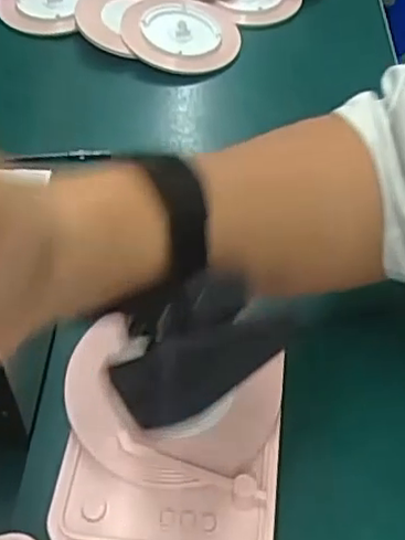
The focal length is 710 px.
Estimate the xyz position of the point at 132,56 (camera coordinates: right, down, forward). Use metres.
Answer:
(-0.056, -0.173, 0.572)

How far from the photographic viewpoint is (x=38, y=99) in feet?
1.918

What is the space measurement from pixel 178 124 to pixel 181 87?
44 millimetres

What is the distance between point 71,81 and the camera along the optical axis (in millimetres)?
585

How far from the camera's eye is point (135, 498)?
31.7cm

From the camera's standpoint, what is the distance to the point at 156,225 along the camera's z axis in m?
0.237

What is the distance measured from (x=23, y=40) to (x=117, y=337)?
431 mm

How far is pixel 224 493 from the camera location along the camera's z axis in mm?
316

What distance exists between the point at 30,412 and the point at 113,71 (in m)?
0.321

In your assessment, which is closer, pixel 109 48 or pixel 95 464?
pixel 95 464

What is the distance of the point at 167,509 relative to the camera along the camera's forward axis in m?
0.315

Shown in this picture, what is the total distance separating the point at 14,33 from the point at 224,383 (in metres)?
0.463

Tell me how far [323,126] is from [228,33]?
0.950ft

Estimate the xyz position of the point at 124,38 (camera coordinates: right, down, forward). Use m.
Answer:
(-0.064, -0.189, 0.575)

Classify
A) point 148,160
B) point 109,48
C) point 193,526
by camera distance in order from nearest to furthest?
point 148,160 → point 193,526 → point 109,48

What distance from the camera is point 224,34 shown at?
60.1 cm

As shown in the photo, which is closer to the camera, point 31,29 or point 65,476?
point 65,476

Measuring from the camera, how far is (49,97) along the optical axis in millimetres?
585

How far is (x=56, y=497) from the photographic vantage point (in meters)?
0.316

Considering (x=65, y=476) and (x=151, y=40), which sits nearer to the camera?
(x=65, y=476)

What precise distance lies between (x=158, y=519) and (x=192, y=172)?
0.155m

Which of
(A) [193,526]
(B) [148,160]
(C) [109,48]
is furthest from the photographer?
(C) [109,48]

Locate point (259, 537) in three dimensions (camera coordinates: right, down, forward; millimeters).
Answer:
(25, 115, 311)
